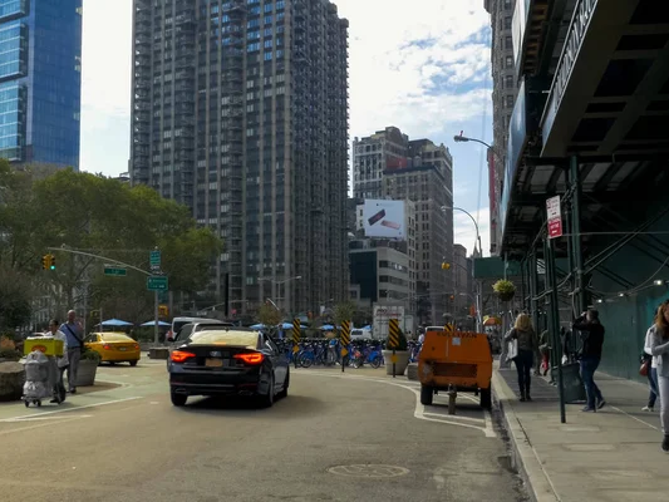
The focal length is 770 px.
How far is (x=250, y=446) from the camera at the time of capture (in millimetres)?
9834

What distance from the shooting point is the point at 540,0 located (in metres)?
14.3

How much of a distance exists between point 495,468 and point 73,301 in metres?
68.8

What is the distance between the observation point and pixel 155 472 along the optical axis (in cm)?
795

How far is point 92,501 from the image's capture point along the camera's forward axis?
21.6 ft

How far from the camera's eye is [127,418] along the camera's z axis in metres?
12.7

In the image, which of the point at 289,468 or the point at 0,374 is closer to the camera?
the point at 289,468

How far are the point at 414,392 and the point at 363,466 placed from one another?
1140 centimetres

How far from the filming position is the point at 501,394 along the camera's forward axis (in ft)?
56.3

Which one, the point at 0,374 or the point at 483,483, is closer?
the point at 483,483

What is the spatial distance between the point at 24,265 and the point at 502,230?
48103 millimetres

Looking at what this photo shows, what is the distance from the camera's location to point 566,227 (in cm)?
1808

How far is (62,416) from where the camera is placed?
13186mm

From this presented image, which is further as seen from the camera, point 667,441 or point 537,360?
point 537,360

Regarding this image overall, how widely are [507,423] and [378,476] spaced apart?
4644 mm

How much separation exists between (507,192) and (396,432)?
10912 millimetres

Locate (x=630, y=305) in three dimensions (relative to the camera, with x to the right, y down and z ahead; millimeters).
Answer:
(8067, 1488, 21002)

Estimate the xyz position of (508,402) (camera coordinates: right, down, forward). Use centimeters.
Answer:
(350, 304, 1544)

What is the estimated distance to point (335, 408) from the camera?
15042 millimetres

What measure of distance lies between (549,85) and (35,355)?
11702mm

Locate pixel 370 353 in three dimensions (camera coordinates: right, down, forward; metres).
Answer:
(1.65, 4.64, 34.72)

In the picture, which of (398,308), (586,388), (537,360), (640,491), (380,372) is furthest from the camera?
(398,308)

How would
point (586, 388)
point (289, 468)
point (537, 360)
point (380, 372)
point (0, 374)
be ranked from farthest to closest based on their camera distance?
point (380, 372) → point (537, 360) → point (0, 374) → point (586, 388) → point (289, 468)
